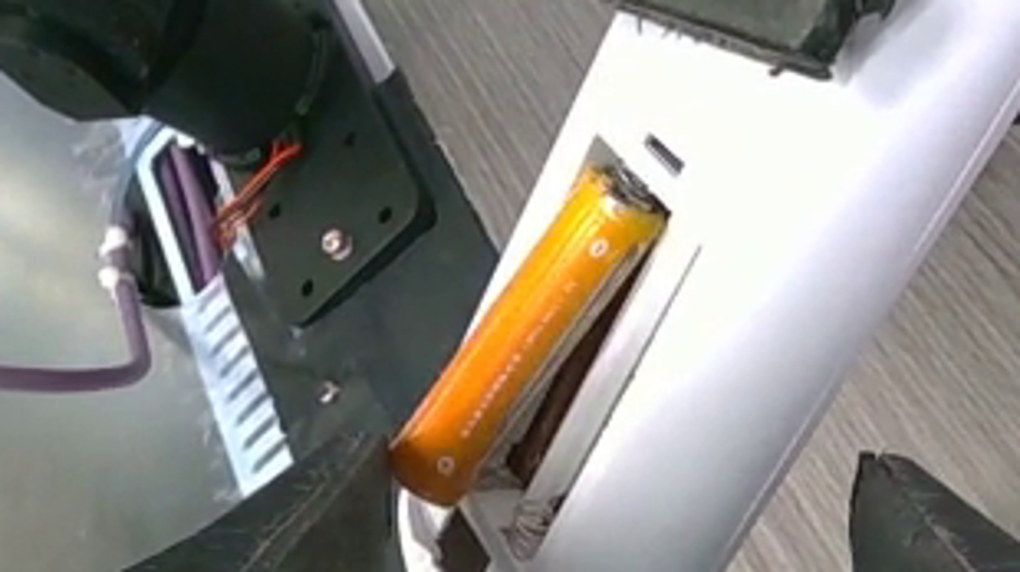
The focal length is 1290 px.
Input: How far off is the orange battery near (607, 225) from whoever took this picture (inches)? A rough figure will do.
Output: About 5 inches.
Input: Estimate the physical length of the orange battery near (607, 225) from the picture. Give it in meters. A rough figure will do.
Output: It measures roughly 0.04 meters.
